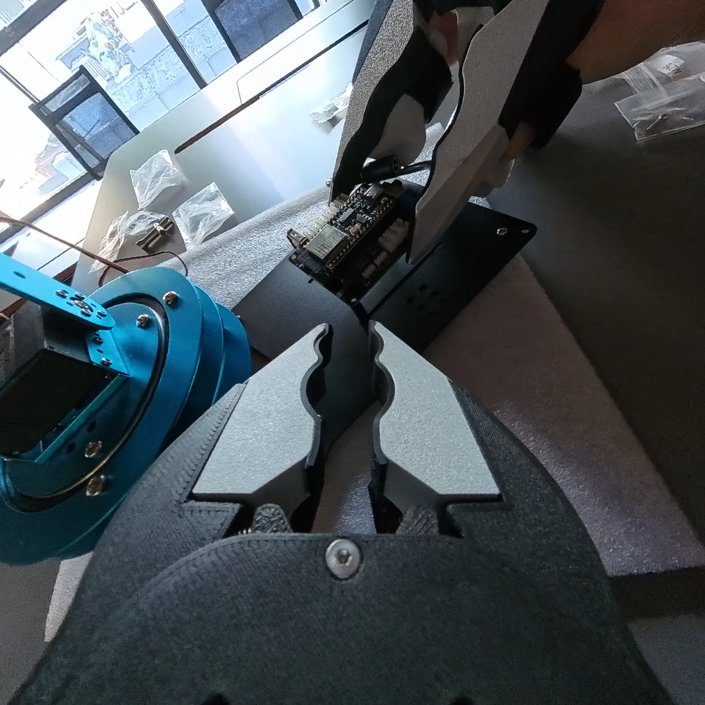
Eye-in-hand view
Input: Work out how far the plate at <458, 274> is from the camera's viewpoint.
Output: about 16.1 cm
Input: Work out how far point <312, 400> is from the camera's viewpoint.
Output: about 10.4 cm
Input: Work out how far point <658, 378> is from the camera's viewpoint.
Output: about 12.0 cm
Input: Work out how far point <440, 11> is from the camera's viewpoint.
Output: about 13.8 cm
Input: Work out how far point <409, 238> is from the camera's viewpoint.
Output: about 15.2 cm
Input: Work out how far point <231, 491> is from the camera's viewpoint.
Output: about 6.4 cm
